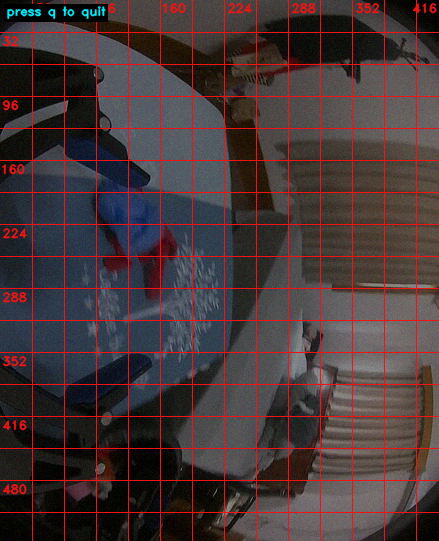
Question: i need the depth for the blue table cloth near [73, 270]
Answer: 18.4 centimeters

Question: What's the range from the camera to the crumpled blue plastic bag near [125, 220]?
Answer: 18.1 centimeters

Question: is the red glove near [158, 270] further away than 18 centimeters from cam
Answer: yes

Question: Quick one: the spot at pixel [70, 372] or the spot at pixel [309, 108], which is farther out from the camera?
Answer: the spot at pixel [309, 108]

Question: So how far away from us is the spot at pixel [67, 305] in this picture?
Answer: 17.7 centimeters

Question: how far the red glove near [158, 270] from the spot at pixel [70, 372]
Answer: 16.6 centimeters

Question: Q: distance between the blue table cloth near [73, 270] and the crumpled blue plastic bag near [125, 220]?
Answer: 7.9 centimeters

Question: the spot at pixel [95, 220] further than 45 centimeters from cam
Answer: no

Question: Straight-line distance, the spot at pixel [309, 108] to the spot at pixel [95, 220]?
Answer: 208.1 centimeters

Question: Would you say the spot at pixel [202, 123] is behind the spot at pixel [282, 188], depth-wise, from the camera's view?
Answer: no

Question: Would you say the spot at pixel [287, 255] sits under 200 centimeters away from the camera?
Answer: yes

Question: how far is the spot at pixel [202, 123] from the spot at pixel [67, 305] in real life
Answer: 41.0 centimeters

